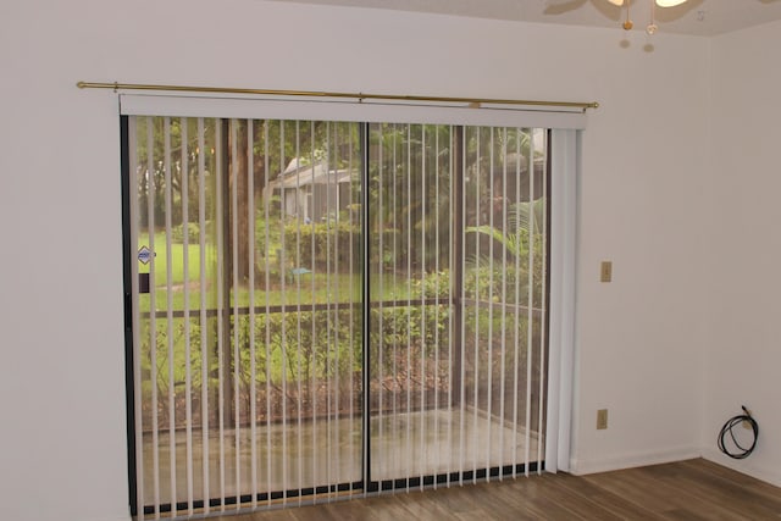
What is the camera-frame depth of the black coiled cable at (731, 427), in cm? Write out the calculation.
Edges: (722, 453), (755, 419)
Real size parallel to the image plane ≈ 26.6 cm
Apparent size = √((755 − 722)² + (453 − 419)²) = 47 px
Focal length ≈ 780 px
Depth = focal length × real size ÷ apparent size = 780 × 26.6 ÷ 47 = 441.4 cm
